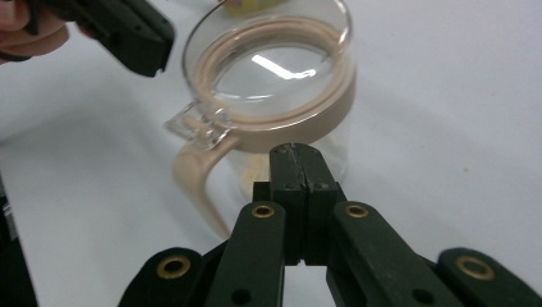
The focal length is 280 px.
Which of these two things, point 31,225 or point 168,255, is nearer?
point 168,255

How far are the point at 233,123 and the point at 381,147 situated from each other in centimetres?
11.7

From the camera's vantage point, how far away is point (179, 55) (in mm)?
323

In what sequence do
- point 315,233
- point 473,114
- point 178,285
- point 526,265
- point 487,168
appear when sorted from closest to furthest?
point 178,285, point 315,233, point 526,265, point 487,168, point 473,114

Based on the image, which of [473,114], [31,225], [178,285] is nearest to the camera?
[178,285]

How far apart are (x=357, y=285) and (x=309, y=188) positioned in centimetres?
2.7

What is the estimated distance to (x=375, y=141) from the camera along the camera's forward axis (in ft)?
0.671

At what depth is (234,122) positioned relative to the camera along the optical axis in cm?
13.9

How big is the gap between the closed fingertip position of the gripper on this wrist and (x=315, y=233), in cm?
3.6

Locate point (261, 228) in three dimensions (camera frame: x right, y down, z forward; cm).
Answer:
(-0.2, 1.8, 6.7)

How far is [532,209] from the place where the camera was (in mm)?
158

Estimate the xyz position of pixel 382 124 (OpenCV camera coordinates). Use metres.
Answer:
(0.086, -0.023, 0.212)

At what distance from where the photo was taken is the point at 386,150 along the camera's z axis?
0.651 ft

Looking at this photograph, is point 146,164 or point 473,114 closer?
point 473,114

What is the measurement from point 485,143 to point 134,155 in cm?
27.2

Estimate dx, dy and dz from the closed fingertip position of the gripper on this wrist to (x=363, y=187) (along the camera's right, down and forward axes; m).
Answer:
(0.054, 0.014, 0.073)

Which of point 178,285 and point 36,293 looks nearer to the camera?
point 178,285

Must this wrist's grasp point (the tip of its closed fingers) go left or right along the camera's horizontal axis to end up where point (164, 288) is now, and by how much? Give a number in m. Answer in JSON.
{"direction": "left", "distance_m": 0.029}

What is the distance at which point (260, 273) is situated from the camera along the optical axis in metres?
0.053

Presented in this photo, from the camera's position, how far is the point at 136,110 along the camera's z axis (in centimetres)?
28.1

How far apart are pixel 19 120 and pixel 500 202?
44.8 centimetres

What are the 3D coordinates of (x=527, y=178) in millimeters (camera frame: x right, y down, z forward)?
(157, 15, 168)

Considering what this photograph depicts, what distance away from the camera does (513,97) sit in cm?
20.2

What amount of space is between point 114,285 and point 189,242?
2.18 inches

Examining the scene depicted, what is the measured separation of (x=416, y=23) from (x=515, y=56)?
0.290ft

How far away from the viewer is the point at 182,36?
1.141 ft

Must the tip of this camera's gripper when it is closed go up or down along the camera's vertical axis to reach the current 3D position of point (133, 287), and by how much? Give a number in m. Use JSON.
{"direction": "down", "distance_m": 0.017}
